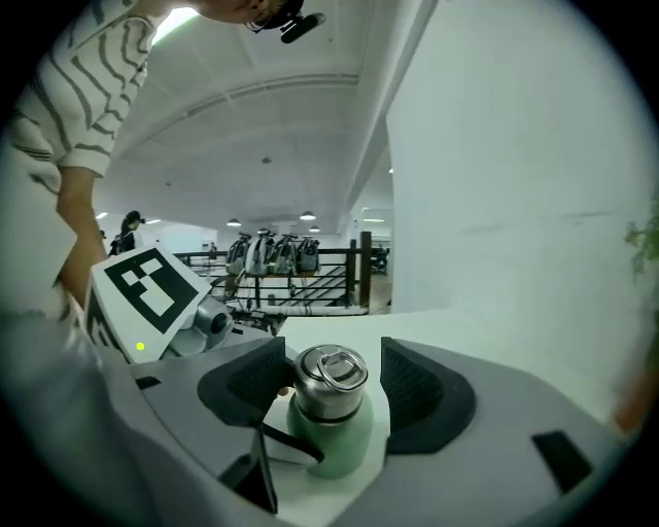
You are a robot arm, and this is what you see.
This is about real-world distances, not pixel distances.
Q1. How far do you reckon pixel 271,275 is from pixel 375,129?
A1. 181 centimeters.

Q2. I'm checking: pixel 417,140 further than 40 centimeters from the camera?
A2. Yes.

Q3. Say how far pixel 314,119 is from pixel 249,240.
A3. 272 centimeters.

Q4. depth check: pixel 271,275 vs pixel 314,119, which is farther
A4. Pixel 314,119.

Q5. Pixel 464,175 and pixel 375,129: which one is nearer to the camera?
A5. Pixel 464,175.

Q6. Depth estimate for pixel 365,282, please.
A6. 236 centimeters.

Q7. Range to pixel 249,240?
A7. 174 centimeters.

